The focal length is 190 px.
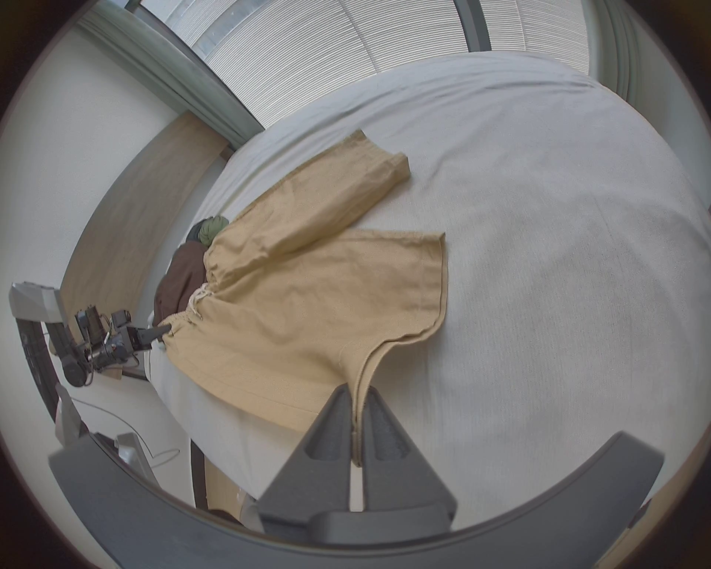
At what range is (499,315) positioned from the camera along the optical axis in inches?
5.48

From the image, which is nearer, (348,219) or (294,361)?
(294,361)

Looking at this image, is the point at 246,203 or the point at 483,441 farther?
the point at 246,203

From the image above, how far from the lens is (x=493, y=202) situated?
17.3 centimetres

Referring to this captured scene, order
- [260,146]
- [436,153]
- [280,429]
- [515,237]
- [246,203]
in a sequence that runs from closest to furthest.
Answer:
1. [515,237]
2. [280,429]
3. [436,153]
4. [246,203]
5. [260,146]

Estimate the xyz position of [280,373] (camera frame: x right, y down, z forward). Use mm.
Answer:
(-82, 98, 192)

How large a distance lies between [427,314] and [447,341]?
30 mm

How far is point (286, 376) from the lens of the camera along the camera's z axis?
186 mm

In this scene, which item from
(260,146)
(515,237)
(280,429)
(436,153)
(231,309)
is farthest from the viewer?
(260,146)

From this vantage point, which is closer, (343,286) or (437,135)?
(343,286)

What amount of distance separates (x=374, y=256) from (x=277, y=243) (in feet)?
0.487

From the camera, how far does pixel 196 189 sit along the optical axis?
33.59 inches

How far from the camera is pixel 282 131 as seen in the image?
0.691 metres

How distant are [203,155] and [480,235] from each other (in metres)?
1.466

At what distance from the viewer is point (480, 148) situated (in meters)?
0.208

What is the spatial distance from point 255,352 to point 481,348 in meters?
0.253

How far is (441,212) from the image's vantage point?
0.655 feet

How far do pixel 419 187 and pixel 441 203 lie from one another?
0.140 ft

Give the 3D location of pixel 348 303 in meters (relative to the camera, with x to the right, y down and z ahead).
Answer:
(-0.007, 0.020, 0.203)

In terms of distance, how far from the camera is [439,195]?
21.0 cm

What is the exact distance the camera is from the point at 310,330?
0.677 feet

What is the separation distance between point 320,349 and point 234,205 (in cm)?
58.6

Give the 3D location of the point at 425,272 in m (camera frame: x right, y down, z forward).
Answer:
(0.070, -0.012, 0.184)
